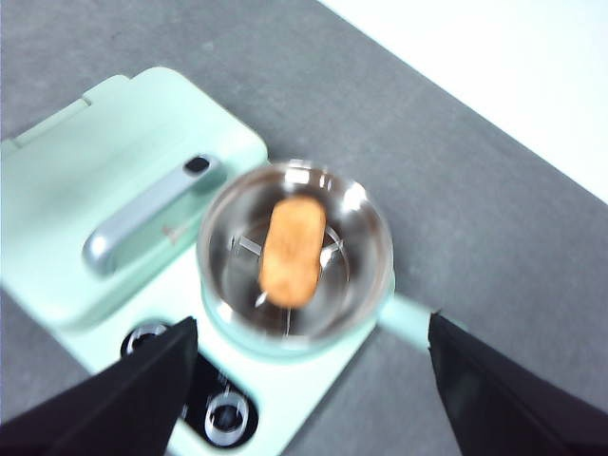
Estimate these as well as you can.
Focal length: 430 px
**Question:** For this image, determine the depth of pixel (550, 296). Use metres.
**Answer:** 0.516 metres

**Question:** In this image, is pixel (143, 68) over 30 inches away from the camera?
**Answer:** no

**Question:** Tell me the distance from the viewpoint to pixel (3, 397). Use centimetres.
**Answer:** 37.3 centimetres

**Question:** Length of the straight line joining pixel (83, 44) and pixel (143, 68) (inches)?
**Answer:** 3.3 inches

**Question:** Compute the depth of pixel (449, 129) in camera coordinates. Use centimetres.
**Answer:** 60.2 centimetres

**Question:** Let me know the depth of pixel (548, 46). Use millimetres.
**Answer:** 514 millimetres

